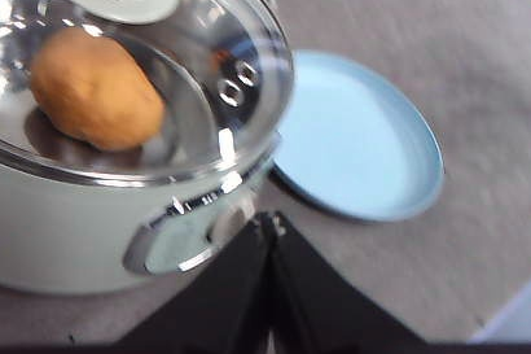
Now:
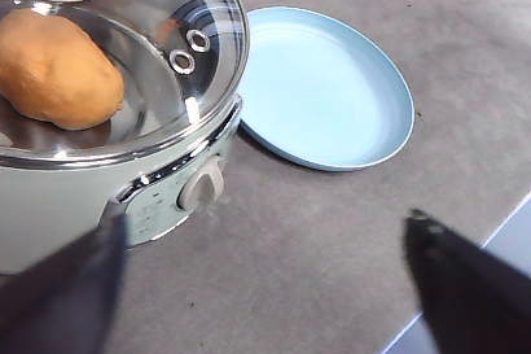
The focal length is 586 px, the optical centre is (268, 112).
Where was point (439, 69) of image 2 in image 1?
[468, 131]
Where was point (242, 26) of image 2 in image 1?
[288, 65]
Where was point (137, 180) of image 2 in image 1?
[171, 206]
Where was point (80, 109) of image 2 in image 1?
[118, 131]
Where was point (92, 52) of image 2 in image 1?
[138, 77]
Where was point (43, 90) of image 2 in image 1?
[85, 108]
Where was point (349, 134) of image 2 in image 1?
[375, 186]
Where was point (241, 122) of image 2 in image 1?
[272, 161]
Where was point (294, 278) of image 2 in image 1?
hidden
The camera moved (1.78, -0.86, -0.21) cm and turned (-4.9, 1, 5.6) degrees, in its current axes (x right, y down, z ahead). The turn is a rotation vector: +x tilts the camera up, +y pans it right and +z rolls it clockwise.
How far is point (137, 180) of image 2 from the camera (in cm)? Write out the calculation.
Same point in image 1: (171, 206)
Lens distortion: small
With the camera's turn undone = (171, 206) rotated by (4.9, -1, -5.6) degrees = (169, 165)
Shift in x = 169 - 137 = 32 px
Pixels from centre = 169 - 268 = -99 px
Depth = (focal length × move right - pixels from centre × move ahead) / shift = (586 × 1.78 - (-99) × (-0.21)) / 32 = (1043.08 - 20.79) / 32 = 1022.29 / 32 = 31.9 cm
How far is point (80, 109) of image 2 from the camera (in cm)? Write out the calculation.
Same point in image 1: (118, 131)
Lens distortion: small
With the camera's turn undone = (118, 131) rotated by (4.9, -1, -5.6) degrees = (107, 96)
Shift in x = 107 - 80 = 27 px
Pixels from centre = 107 - 268 = -161 px
Depth = (focal length × move right - pixels from centre × move ahead) / shift = (586 × 1.78 - (-161) × (-0.21)) / 27 = (1043.08 - 33.81) / 27 = 1009.27 / 27 = 37.4 cm
